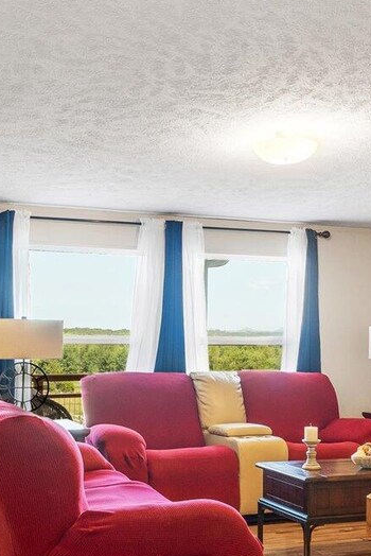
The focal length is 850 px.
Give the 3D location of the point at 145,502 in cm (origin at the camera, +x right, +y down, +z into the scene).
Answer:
(-17, 96, 362)

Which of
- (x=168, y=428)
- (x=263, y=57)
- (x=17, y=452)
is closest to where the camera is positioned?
(x=17, y=452)

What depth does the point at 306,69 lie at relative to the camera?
12.4 ft

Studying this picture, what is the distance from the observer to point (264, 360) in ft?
25.9

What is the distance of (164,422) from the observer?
21.2ft

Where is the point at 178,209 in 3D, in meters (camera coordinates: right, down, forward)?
(-0.06, -0.57, 7.13)

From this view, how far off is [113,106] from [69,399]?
3.54 m

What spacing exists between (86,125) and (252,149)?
1.01 m

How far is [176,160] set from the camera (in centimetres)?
548

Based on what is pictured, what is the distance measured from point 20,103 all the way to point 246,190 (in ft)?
7.73

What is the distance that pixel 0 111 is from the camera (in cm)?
454

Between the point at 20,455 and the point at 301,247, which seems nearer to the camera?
the point at 20,455

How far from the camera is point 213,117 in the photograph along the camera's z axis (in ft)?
14.8

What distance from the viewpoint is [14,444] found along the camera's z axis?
2.99 metres

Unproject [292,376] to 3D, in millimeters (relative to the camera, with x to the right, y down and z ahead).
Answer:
(890, 819, 7067)

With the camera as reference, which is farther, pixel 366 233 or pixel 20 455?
pixel 366 233

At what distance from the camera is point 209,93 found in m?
4.15

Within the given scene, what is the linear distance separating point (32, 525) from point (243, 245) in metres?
4.78

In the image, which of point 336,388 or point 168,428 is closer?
point 168,428

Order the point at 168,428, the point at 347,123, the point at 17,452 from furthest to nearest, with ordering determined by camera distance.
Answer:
the point at 168,428 > the point at 347,123 > the point at 17,452

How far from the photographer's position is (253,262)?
305 inches

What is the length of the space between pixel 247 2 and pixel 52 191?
141 inches

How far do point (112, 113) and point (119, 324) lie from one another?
309 cm
